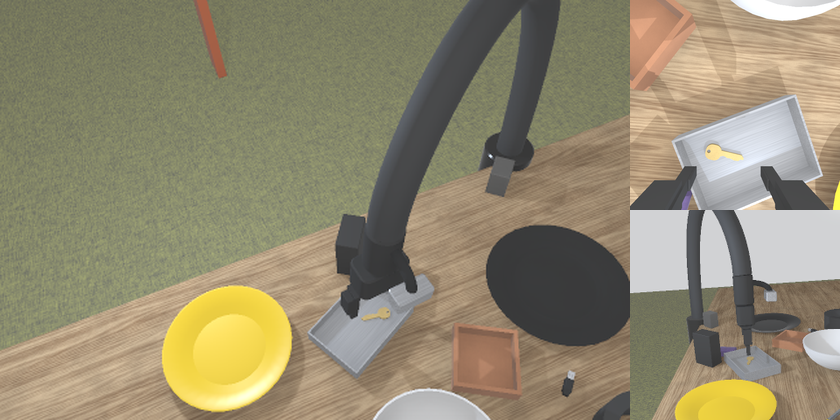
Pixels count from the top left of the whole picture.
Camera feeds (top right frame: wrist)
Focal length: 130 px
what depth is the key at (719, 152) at 15.5 centimetres.
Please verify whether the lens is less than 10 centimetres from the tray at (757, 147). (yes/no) no
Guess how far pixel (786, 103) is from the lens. Approximately 16.5 centimetres.
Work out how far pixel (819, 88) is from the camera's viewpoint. Estimated at 17.3 centimetres.
